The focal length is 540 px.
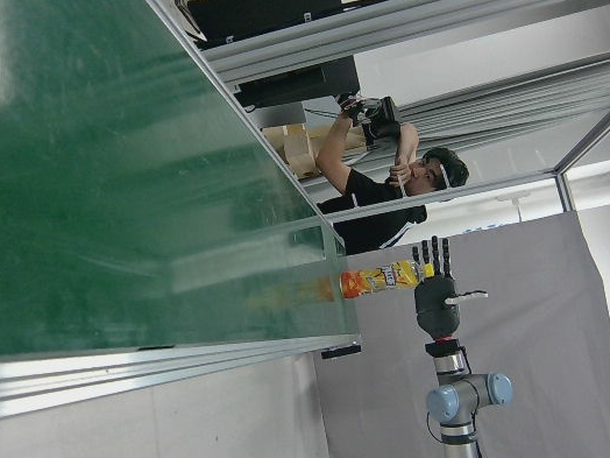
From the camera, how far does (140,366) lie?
0.861 ft

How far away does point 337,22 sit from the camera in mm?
665

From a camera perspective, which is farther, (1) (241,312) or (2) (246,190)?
(2) (246,190)

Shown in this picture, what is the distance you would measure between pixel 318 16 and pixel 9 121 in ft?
1.811

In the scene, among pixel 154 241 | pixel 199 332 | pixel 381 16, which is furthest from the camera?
pixel 381 16

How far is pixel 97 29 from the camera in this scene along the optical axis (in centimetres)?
27.6

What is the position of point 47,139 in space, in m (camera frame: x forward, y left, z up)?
(0.214, 0.104, 0.036)

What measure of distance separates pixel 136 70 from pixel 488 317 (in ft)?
5.146

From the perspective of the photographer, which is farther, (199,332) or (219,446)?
(219,446)

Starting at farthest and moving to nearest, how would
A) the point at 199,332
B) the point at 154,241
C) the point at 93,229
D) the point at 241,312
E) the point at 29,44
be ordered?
1. the point at 241,312
2. the point at 199,332
3. the point at 154,241
4. the point at 93,229
5. the point at 29,44

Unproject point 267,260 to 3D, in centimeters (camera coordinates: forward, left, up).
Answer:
(59.1, 4.2, -3.5)

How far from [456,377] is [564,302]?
547 mm

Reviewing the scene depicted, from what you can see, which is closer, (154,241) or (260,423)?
(154,241)

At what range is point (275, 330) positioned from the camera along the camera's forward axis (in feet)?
1.869

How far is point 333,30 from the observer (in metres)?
0.670

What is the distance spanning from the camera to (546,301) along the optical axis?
166.4 cm

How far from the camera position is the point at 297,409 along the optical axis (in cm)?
144.6

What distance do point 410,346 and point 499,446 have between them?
38.0 centimetres

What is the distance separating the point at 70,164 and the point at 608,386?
175.1 cm

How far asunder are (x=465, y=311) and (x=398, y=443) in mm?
457

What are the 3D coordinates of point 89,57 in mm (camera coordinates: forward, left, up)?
(262, 106, 84)

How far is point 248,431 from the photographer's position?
1.022m

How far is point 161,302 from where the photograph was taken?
0.295 metres
